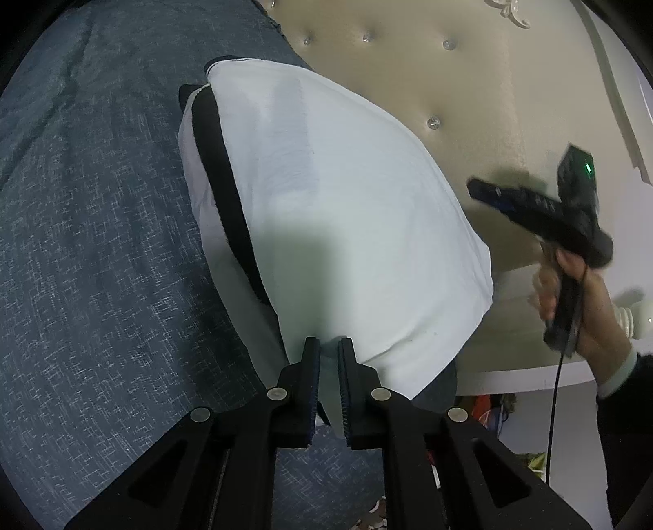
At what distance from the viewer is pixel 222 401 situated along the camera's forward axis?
225 millimetres

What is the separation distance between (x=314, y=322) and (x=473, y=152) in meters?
0.367

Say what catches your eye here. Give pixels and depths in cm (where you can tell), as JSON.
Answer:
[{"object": "cream tufted headboard", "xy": [469, 82], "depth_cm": 25.3}, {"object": "black band", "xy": [222, 191]}, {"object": "blue bedcover", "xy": [94, 260]}, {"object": "white garment", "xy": [346, 228]}]

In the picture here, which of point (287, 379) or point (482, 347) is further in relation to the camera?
point (482, 347)

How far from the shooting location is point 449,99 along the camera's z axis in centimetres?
28.7

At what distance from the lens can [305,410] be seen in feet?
0.270

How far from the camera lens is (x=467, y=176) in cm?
33.7

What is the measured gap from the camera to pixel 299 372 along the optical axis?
4.12 inches

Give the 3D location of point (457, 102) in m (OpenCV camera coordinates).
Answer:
(0.204, -0.271, 0.283)

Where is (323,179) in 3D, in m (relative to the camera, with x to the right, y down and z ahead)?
(-0.002, -0.067, 0.168)

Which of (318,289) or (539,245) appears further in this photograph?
(539,245)

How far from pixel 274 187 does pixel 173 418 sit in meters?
0.237

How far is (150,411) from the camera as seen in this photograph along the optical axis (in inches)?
6.90

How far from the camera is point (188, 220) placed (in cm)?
25.1

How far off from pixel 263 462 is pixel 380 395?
50 mm

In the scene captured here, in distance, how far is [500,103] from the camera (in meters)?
0.254

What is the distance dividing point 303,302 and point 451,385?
19.22 inches

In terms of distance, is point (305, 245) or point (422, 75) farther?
point (422, 75)
